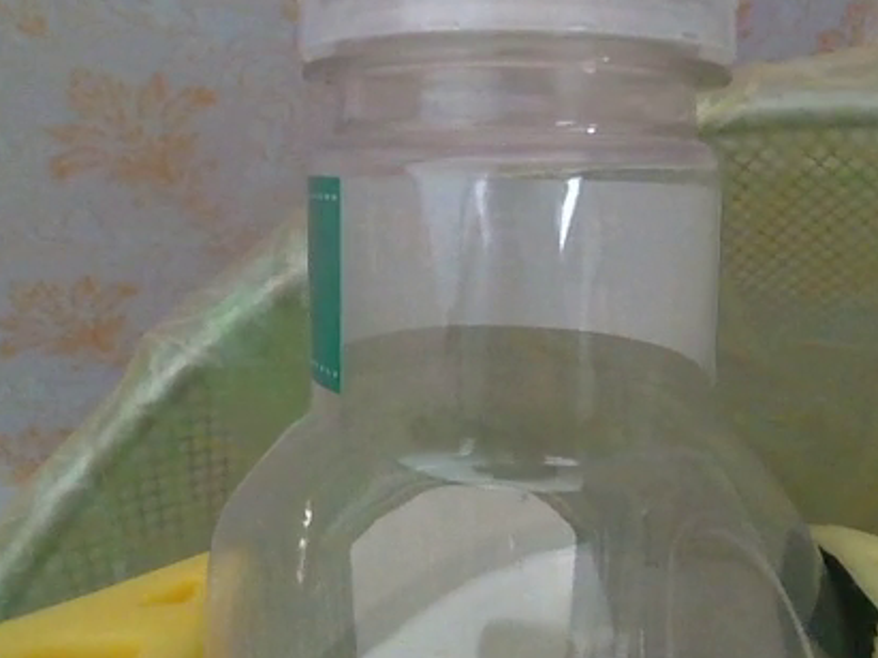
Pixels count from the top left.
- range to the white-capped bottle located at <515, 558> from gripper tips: 2.6 cm
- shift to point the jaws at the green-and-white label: 2.1 cm to the left, 4.1 cm up
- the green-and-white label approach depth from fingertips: 1.3 cm
